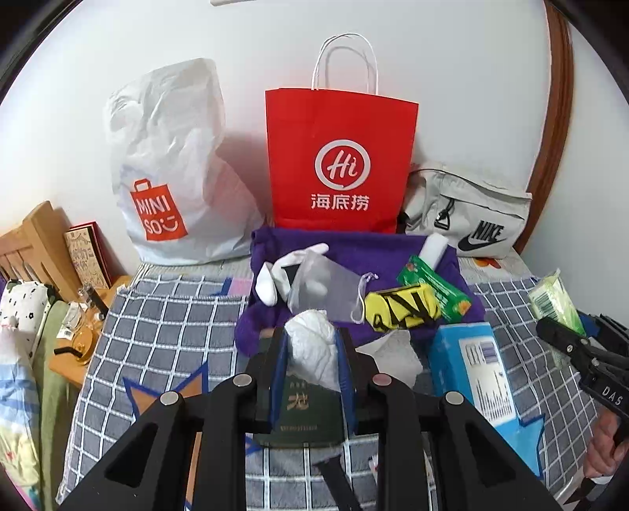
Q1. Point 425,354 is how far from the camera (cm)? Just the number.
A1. 28.7

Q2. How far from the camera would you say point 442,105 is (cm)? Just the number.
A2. 35.5

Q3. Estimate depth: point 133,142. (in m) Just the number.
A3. 0.210

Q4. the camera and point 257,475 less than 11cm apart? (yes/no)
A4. No

